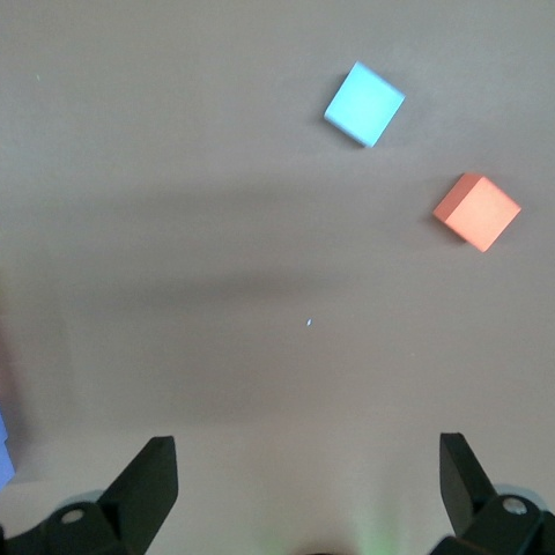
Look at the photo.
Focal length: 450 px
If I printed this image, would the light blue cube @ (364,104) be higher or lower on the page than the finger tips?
Higher
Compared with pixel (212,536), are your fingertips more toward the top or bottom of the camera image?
Top
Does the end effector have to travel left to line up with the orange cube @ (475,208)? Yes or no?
No
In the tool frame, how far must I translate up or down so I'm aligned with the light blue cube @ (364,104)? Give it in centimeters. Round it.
Up: 20 cm
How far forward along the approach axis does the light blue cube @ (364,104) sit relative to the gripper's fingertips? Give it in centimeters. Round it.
Approximately 31 cm
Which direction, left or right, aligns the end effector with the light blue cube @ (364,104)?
Right
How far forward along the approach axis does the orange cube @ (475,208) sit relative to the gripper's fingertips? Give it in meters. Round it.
Approximately 0.34 m
